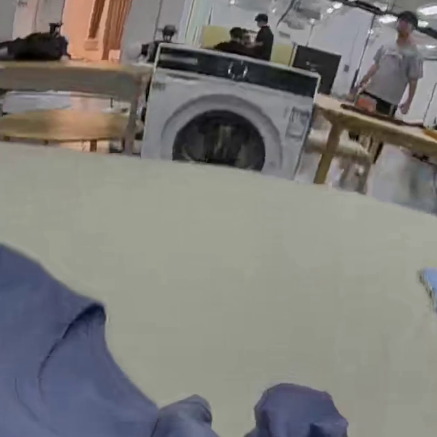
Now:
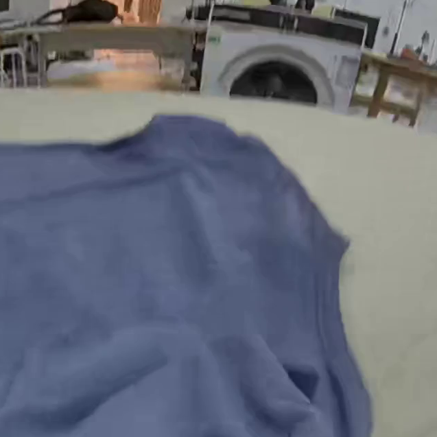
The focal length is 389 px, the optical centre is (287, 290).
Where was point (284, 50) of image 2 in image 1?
[232, 100]
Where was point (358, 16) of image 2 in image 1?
[320, 54]
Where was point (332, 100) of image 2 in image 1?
[280, 157]
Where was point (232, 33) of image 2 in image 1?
[178, 81]
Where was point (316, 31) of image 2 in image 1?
[266, 81]
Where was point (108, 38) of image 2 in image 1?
[53, 78]
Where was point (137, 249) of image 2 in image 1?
[13, 432]
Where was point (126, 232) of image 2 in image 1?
[3, 404]
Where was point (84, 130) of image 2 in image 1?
out of view
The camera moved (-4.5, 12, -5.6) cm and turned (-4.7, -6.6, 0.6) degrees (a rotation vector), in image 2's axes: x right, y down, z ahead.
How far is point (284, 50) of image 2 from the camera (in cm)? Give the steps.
In image 1: (232, 100)
Lens distortion: too large to triangulate
Depth by eye: about 126.6 cm
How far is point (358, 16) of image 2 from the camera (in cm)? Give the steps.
In image 1: (320, 54)
Lens distortion: too large to triangulate
Depth by eye: about 635.4 cm
